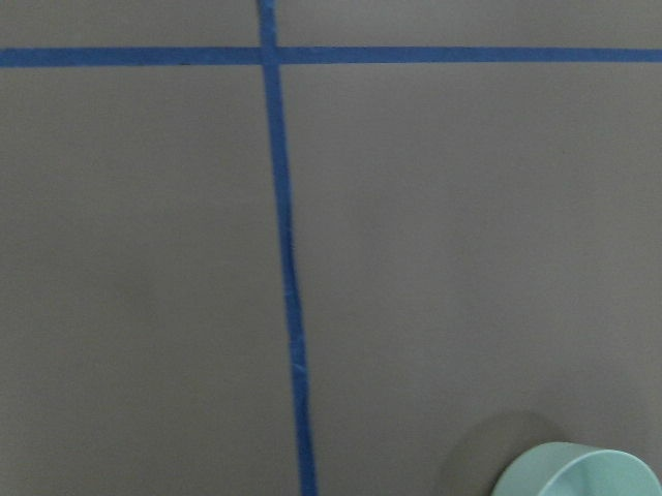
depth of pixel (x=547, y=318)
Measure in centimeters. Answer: 33.1
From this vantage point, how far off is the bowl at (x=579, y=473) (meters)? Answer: 0.330
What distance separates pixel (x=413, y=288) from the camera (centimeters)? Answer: 29.9
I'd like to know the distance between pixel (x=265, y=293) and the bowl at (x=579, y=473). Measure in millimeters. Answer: 252
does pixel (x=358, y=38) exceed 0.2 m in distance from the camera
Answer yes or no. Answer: yes
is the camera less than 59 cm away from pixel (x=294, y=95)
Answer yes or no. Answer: yes
